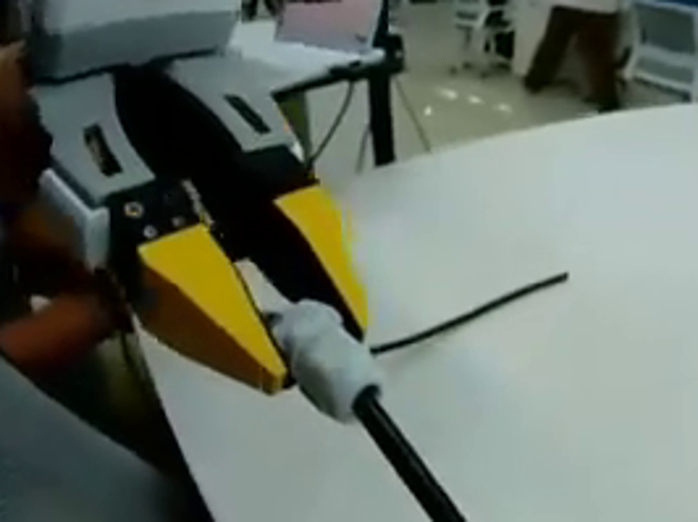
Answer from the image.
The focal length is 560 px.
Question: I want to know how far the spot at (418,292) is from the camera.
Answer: 47.0 centimetres

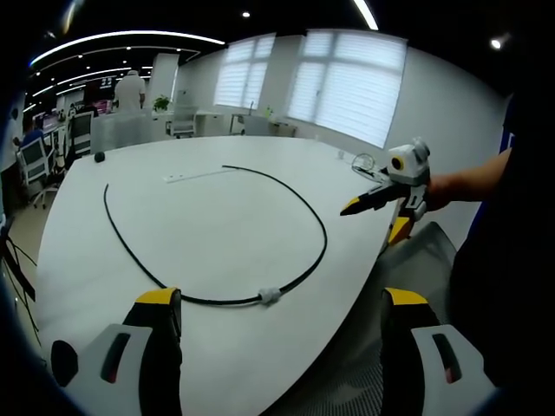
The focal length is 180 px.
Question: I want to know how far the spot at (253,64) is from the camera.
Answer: 305.5 centimetres

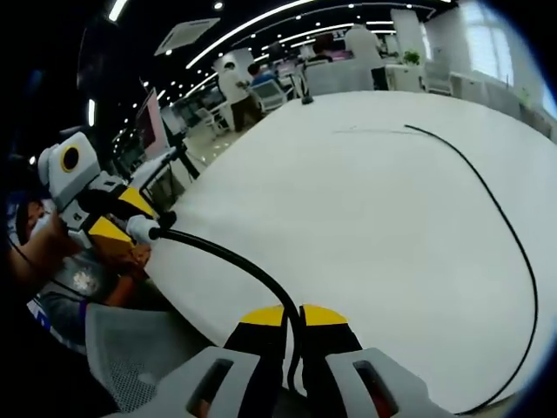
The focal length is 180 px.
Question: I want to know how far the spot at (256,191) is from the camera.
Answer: 41.4 centimetres

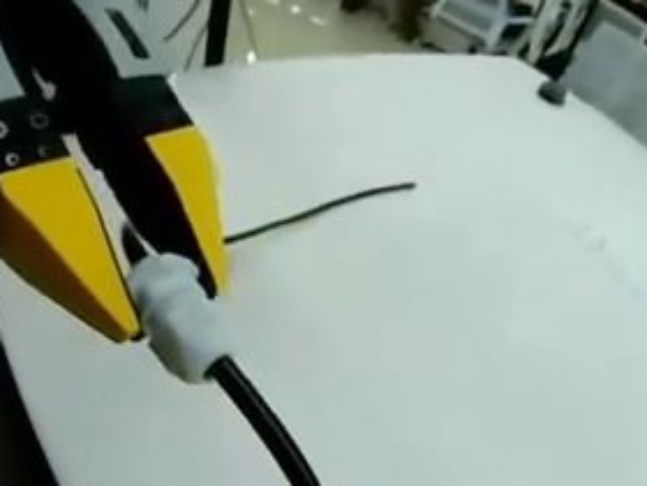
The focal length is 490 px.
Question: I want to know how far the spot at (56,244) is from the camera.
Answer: 10.4 centimetres

